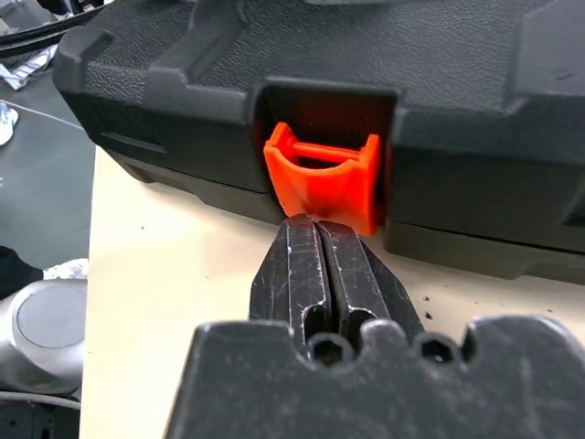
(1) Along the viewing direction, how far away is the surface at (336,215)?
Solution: It's about 3.7 inches away.
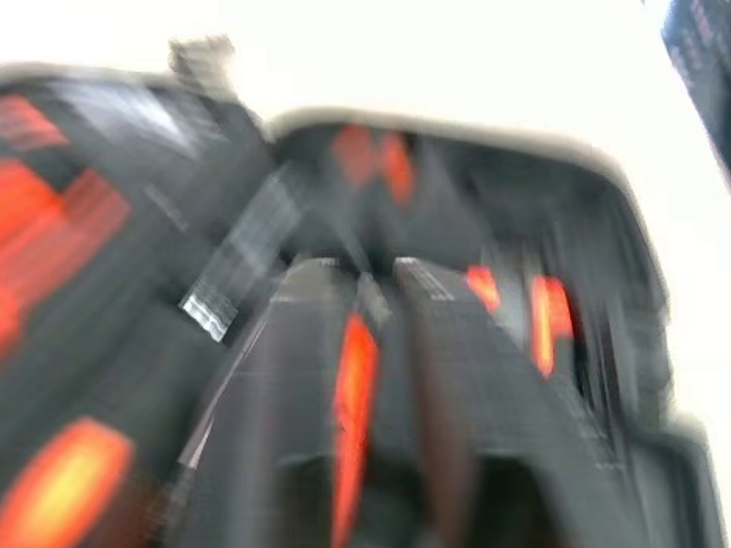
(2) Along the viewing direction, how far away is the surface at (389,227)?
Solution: It's about 7.3 inches away.
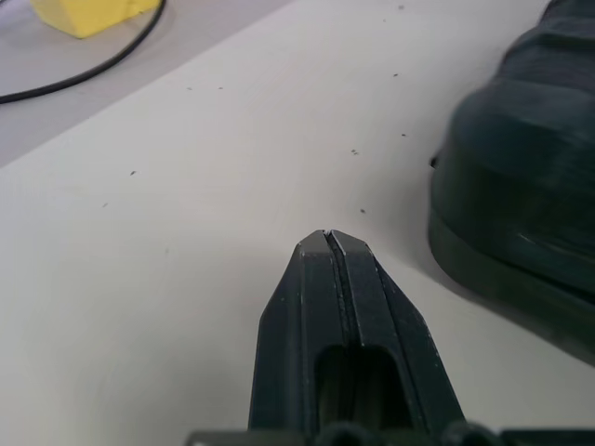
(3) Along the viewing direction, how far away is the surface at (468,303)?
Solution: It's about 4.9 inches away.
